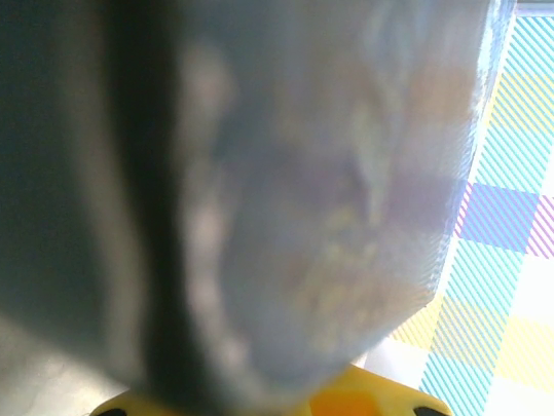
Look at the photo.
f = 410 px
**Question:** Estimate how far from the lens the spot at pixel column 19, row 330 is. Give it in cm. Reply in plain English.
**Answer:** Measured from the camera, the spot at pixel column 19, row 330 is 8 centimetres away.

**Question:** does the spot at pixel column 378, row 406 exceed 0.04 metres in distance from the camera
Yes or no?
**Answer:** yes

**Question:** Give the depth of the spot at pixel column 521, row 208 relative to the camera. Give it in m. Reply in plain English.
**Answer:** The spot at pixel column 521, row 208 lies at roughly 0.59 metres from the camera.

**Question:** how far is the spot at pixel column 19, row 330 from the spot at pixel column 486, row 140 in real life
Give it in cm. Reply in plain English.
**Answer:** In the real scene, the spot at pixel column 486, row 140 and the spot at pixel column 19, row 330 are separated by 67 centimetres, point to point.

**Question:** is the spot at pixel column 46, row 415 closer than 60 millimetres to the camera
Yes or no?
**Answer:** no

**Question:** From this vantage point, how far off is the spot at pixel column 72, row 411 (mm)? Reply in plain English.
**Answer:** Along the camera's viewing axis, the spot at pixel column 72, row 411 is 103 millimetres out.

